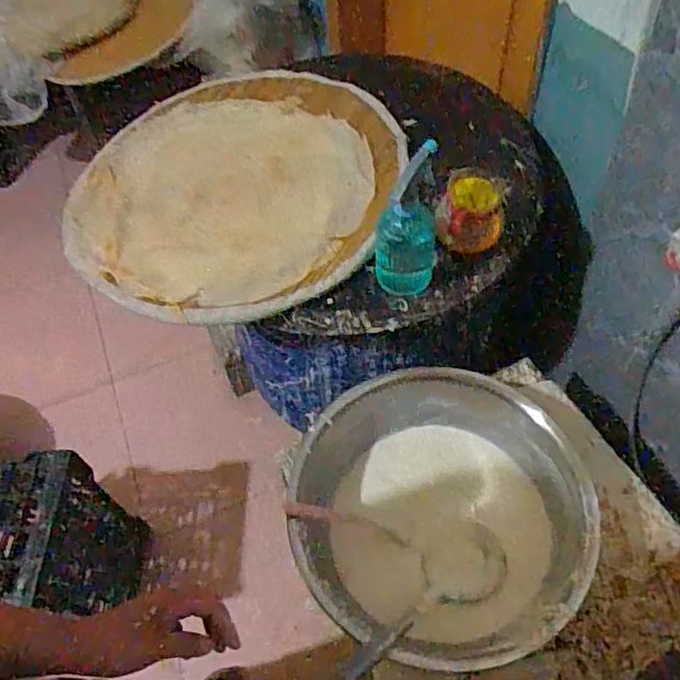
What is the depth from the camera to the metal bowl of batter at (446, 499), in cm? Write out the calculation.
Opposite edges: (288, 519), (600, 519)
True size across the line of sight ≈ 43.7 cm
Size in the image = 600 - 288 = 312 px
Focal length ≈ 600 px
Depth = focal length * true size / size in the image = 600 * 43.7 / 312 = 84.0 cm
